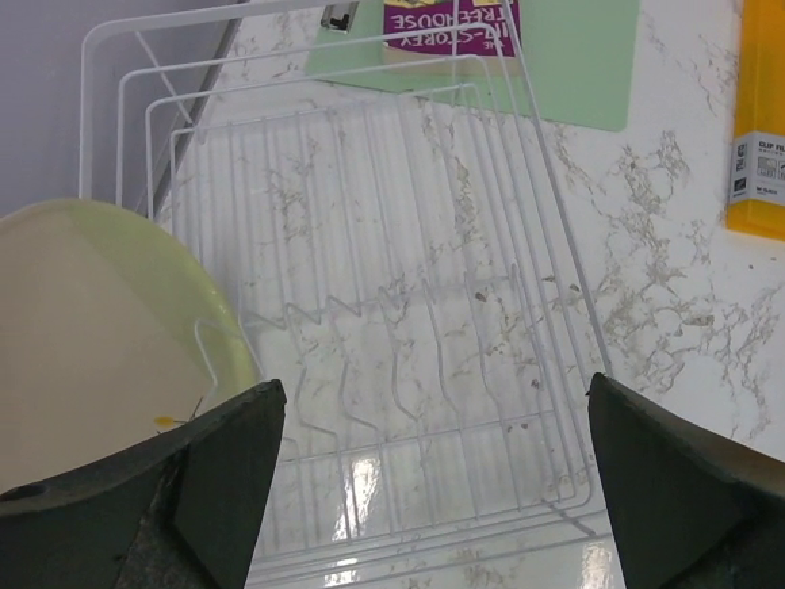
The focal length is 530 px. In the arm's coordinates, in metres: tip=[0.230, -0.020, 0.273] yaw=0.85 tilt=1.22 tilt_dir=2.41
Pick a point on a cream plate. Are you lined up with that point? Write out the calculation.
Cream plate: pixel (95, 337)
Where the gripper would land, going straight down: (431, 468)
Gap right in the picture ≈ -0.184 m
Gap up in the picture ≈ 0.058 m
Picture right, in the arm's axes = (cos(yaw), sin(yaw)) = (cos(0.85), sin(0.85)) = (0.660, 0.751)
Picture up, in the arm's axes = (-sin(yaw), cos(yaw)) = (-0.751, 0.660)
Move = gap right × picture right + gap up × picture up = -0.184 × (0.660, 0.751) + 0.058 × (-0.751, 0.660) = (-0.165, -0.100) m
New position = tip + move = (0.230, -0.020) + (-0.165, -0.100) = (0.065, -0.120) m
Length of the move = √((-0.165)² + (-0.100)²) = 0.193 m
Lined up (within 0.02 m)? 0.193 ≥ 0.02, so no
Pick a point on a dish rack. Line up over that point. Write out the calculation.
Dish rack: pixel (408, 312)
Where the gripper would land, going straight down: (431, 468)
Gap right in the picture ≈ -0.020 m
Gap up in the picture ≈ 0.124 m
Picture right, in the arm's axes = (cos(yaw), sin(yaw)) = (cos(0.85), sin(0.85)) = (0.660, 0.751)
Picture up, in the arm's axes = (-sin(yaw), cos(yaw)) = (-0.751, 0.660)
Move = gap right × picture right + gap up × picture up = -0.020 × (0.660, 0.751) + 0.124 × (-0.751, 0.660) = (-0.106, 0.067) m
New position = tip + move = (0.230, -0.020) + (-0.106, 0.067) = (0.124, 0.047) m
Length of the move = √((-0.106)² + 0.067²) = 0.125 m
Lined up to begin with (within 0.02 m)? 0.125 ≥ 0.02, so no
